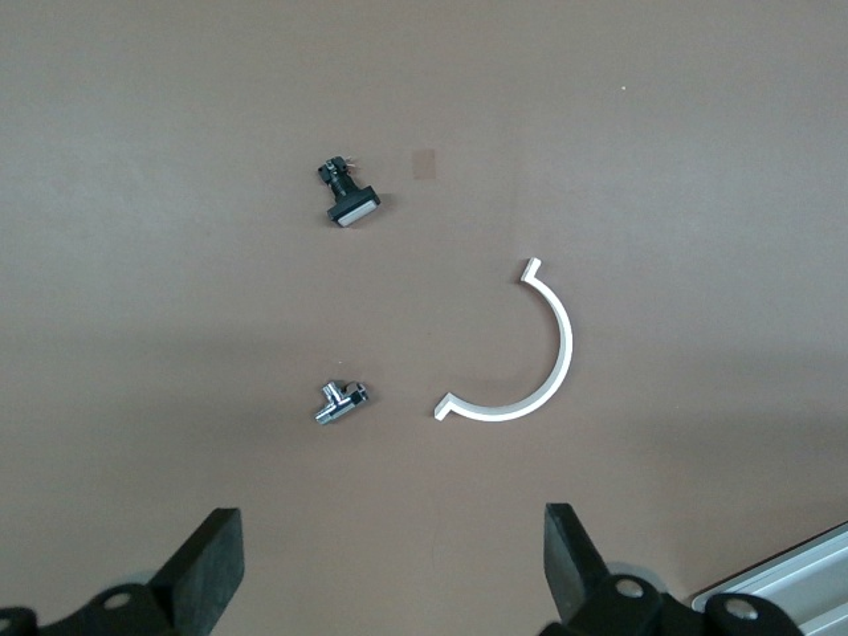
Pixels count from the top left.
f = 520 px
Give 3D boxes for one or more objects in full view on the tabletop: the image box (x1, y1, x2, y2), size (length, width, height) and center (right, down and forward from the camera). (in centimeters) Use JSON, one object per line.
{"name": "silver metal tee connector", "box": [315, 382, 368, 425], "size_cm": [6.1, 3.6, 1.7], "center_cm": [-9.1, 8.4, 54.4]}

